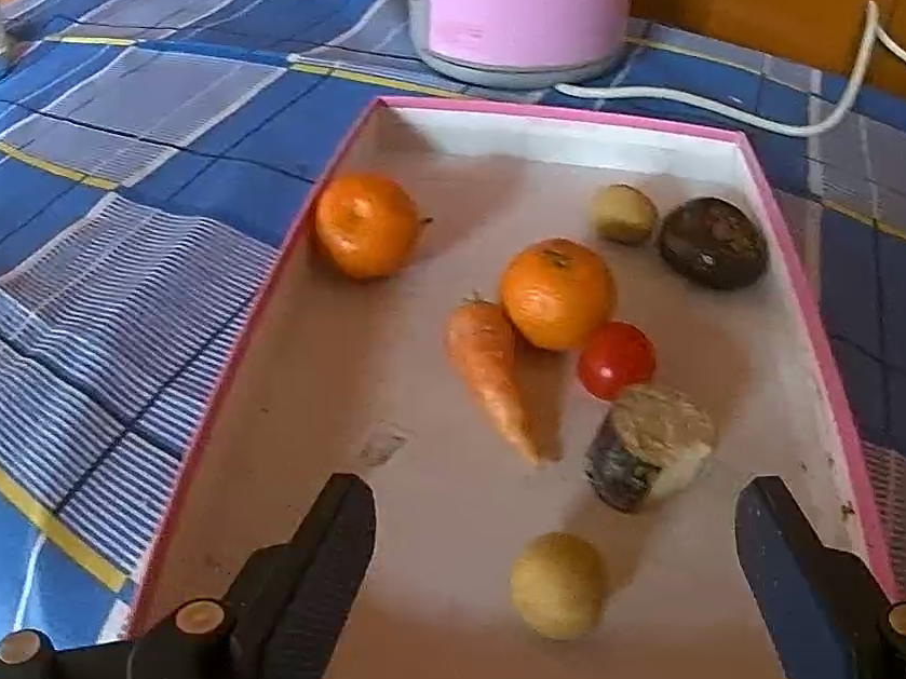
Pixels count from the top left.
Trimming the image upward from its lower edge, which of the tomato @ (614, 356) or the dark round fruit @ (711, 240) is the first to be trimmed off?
The tomato.
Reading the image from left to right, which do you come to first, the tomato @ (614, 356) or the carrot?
The carrot.
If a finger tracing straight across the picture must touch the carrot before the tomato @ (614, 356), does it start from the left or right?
Left.
